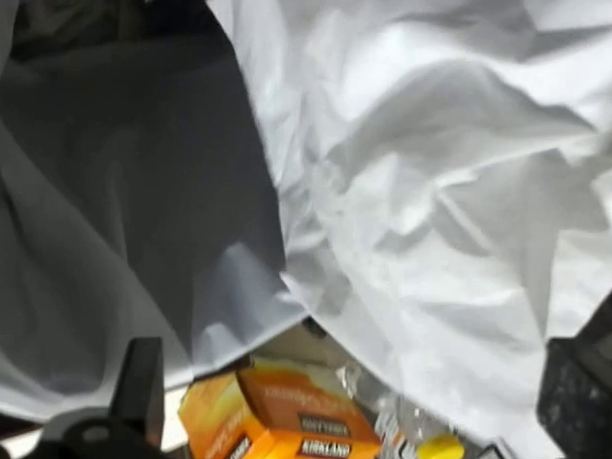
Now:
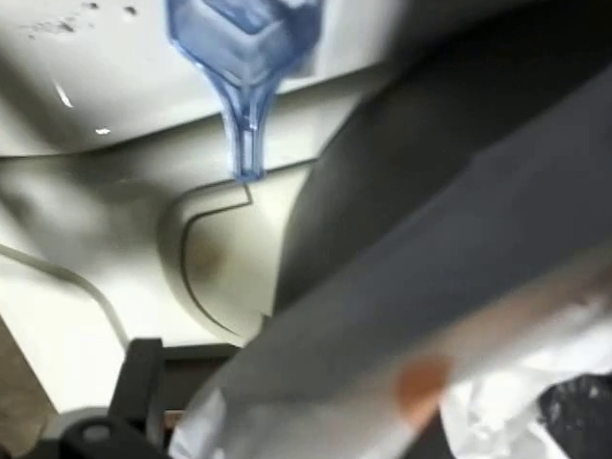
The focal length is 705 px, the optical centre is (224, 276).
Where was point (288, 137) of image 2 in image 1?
out of view
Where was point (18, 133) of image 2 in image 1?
out of view
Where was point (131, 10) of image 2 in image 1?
out of view
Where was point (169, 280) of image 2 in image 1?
out of view
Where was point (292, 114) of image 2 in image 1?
out of view
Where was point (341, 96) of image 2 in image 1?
out of view
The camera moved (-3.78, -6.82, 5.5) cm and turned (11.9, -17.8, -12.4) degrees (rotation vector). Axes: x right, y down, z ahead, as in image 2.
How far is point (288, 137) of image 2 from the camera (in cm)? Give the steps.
In image 1: out of view, so can't triangulate
Estimated depth ~ 39.7 cm
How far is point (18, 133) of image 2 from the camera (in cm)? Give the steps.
In image 1: out of view, so can't triangulate
Estimated depth ~ 43.0 cm
